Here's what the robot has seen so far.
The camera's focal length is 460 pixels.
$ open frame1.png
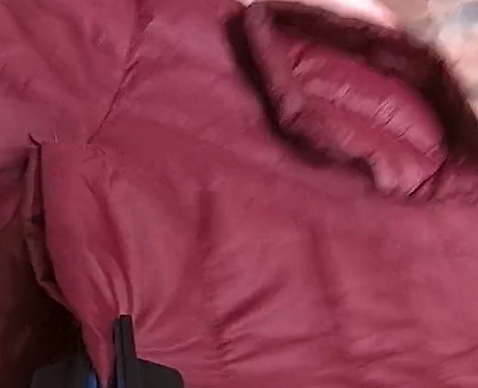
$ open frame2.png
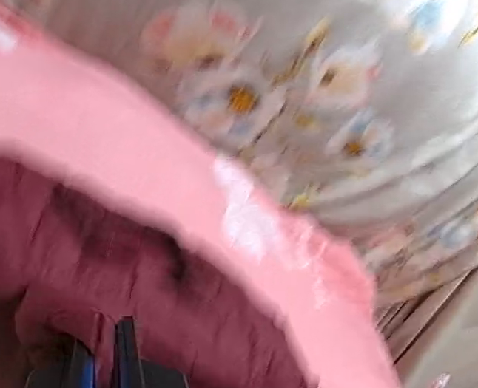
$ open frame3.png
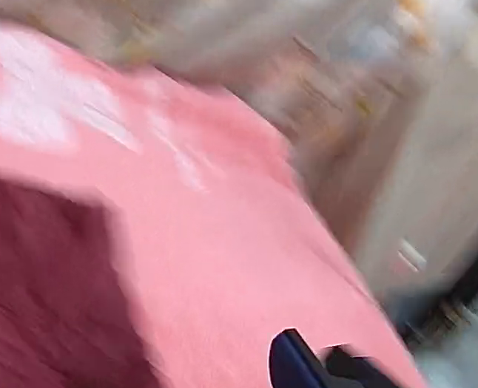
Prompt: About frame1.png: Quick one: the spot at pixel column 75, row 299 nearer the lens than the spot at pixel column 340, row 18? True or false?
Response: True.

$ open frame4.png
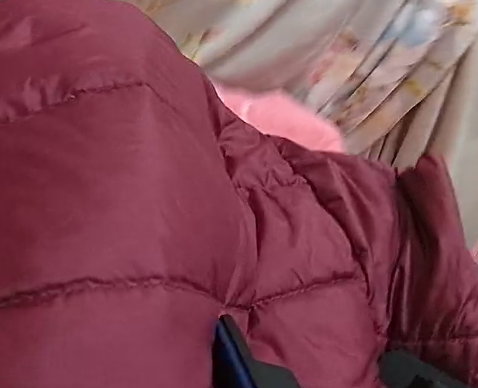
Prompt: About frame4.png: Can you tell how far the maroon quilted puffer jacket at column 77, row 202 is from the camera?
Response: 8.6 centimetres.

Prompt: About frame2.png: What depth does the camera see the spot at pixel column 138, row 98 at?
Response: 89.1 centimetres.

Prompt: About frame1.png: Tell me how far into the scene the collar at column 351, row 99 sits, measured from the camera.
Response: 32.0 centimetres.

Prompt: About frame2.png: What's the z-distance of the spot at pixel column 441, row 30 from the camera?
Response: 88.9 centimetres.

